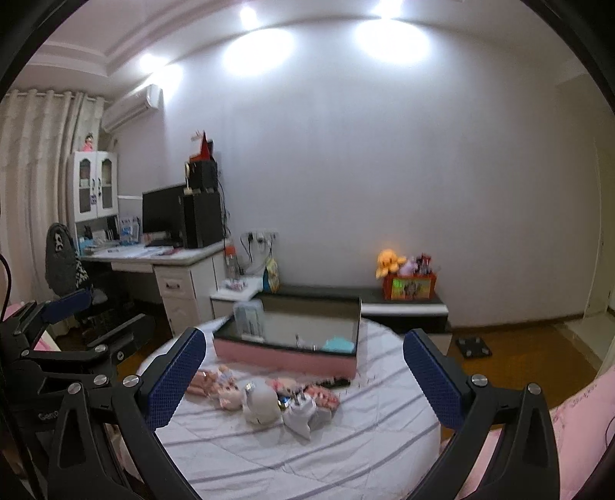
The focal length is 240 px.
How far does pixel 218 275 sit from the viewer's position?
149.8cm

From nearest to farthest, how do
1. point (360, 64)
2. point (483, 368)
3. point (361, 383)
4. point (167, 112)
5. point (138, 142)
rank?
1. point (361, 383)
2. point (483, 368)
3. point (360, 64)
4. point (167, 112)
5. point (138, 142)

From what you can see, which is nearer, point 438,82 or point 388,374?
point 388,374

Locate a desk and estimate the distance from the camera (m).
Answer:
[165,260], 1.207 m

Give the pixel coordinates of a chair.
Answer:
(63, 262)

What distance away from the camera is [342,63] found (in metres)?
1.204

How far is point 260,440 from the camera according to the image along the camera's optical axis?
0.245 m

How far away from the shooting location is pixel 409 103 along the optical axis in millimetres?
1200

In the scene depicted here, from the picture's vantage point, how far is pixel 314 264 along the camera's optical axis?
1604 millimetres

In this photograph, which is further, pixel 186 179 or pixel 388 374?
pixel 186 179

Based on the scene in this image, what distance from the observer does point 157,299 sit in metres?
2.062

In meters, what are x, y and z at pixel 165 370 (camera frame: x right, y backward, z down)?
(-0.052, -0.073, 0.040)

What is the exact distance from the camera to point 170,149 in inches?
63.21

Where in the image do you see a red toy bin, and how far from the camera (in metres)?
(409, 287), 1.298 metres

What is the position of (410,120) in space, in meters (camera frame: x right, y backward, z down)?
(0.709, -1.233, -0.945)

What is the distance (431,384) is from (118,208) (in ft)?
9.023

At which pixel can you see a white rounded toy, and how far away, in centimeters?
[261,404], 26.1 centimeters

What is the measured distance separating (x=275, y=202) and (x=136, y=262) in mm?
1023

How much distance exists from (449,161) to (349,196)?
748 mm

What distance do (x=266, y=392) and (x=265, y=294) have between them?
1.188 feet

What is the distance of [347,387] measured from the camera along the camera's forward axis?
1.131 feet
